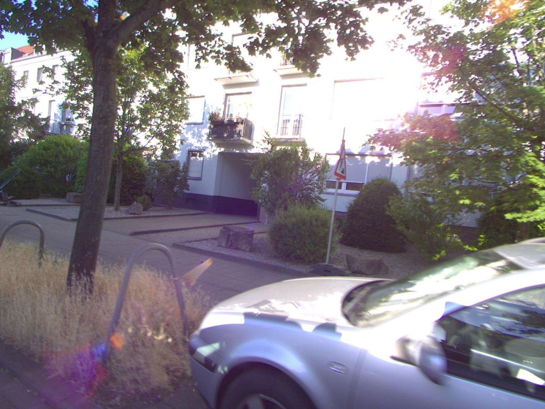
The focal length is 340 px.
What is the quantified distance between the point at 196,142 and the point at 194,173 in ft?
5.37

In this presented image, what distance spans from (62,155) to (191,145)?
721 centimetres

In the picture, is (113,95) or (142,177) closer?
(113,95)

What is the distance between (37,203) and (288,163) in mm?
11900

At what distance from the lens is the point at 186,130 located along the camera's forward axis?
18.9 meters

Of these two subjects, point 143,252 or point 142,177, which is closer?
point 143,252

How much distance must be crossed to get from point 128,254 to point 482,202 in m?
7.31

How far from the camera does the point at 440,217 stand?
962 centimetres

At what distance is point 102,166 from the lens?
3834mm

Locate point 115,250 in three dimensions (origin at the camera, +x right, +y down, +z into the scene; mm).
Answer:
(-3556, 988, 7486)

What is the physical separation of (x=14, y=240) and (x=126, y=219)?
6387 millimetres

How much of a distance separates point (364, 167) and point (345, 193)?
4.16 feet

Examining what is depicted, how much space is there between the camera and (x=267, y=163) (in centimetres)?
979

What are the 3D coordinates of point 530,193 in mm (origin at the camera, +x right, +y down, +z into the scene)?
(4683, -189, 6249)

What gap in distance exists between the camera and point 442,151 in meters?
8.85

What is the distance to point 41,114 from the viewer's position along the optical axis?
23.1 m

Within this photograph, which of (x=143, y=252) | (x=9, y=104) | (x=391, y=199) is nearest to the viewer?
(x=143, y=252)

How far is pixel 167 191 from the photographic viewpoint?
53.3 feet

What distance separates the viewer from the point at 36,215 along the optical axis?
11704 millimetres

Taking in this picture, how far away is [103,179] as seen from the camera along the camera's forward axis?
3843 millimetres

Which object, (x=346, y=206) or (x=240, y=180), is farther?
(x=240, y=180)

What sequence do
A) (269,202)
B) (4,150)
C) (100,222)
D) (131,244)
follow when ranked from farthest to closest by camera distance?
1. (4,150)
2. (269,202)
3. (131,244)
4. (100,222)

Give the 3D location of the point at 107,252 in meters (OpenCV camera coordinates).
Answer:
(-3.53, 0.98, 7.07)
